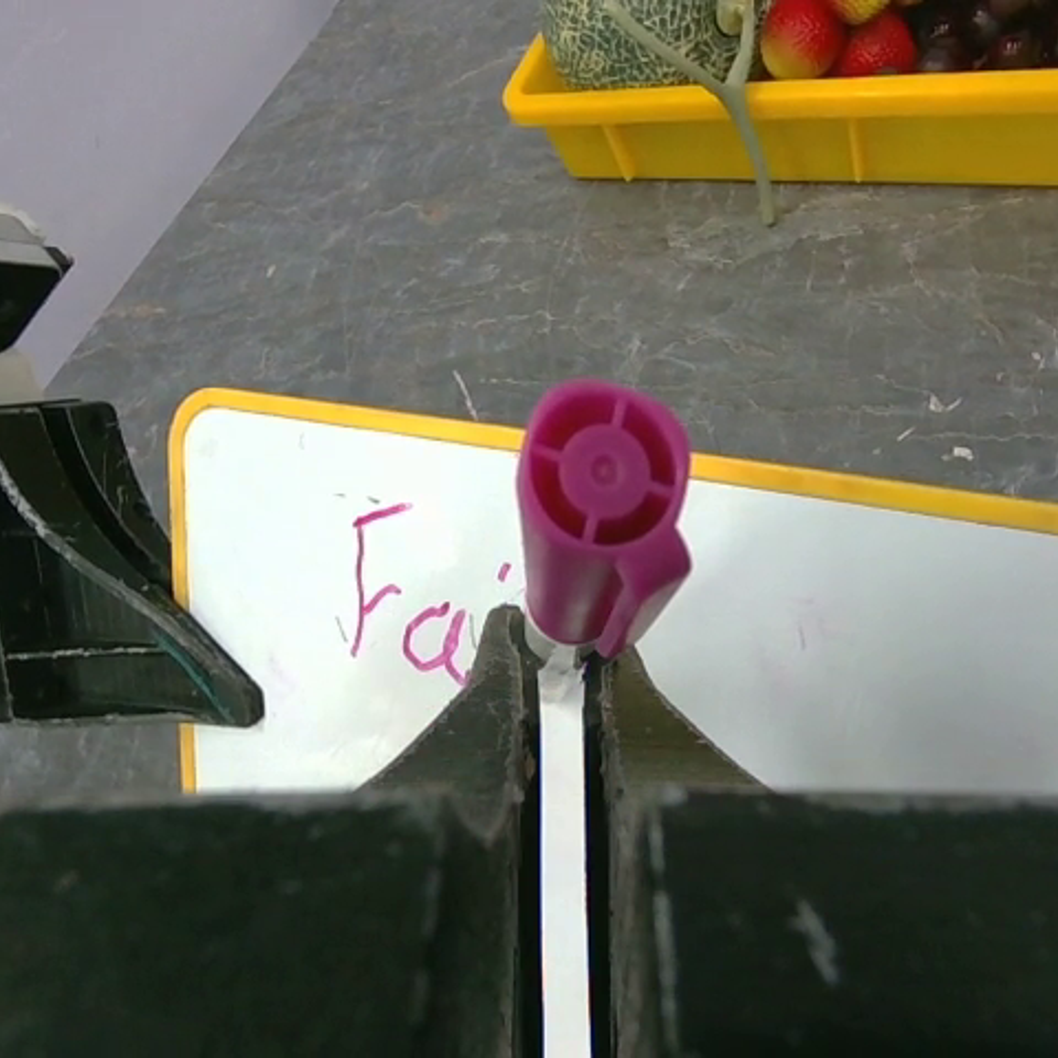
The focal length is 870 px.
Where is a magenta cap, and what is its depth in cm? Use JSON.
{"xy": [605, 463], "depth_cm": 6.2}
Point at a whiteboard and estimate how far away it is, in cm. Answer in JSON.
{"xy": [854, 640], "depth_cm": 18.5}
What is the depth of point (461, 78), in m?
0.594
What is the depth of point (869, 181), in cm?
40.6
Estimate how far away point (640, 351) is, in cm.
41.8
